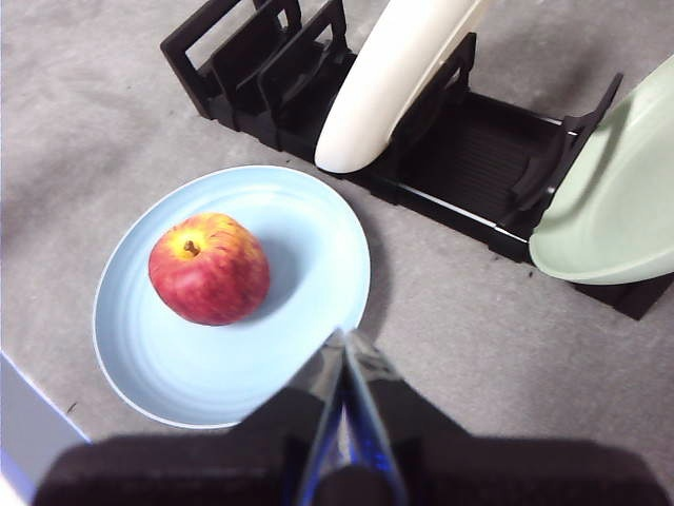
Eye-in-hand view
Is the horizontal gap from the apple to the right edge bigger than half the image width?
yes
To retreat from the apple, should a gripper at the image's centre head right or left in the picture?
right
